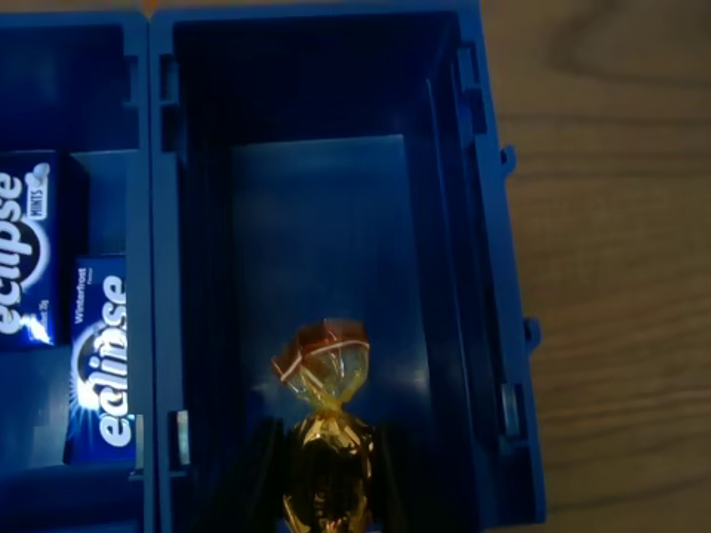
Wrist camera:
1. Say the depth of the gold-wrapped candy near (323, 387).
94 millimetres.
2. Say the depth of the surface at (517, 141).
239 millimetres.
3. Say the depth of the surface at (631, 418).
219 millimetres.
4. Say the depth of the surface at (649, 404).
221 millimetres.
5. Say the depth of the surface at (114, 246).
205 millimetres.
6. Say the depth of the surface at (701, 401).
224 millimetres.
